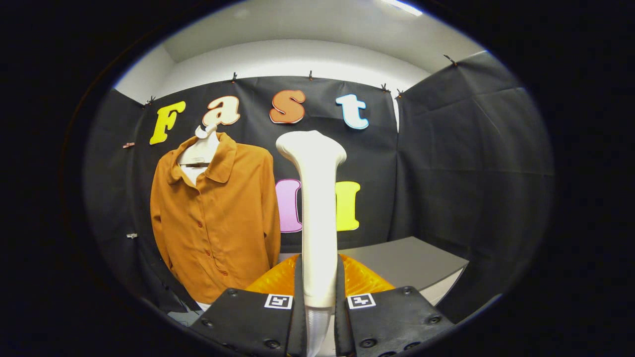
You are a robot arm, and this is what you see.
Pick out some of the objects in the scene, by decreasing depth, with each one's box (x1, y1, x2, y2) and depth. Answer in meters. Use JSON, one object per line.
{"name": "black curtain", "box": [128, 76, 397, 311], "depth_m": 0.927}
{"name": "yellow letter", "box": [335, 181, 361, 232], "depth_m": 0.895}
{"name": "pink letter", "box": [275, 179, 302, 233], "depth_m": 0.821}
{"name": "yellow letter", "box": [202, 96, 240, 126], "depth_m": 0.713}
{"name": "white clothes hanger", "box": [177, 125, 219, 167], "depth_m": 0.360}
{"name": "orange button-up shirt", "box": [150, 133, 281, 304], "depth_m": 0.344}

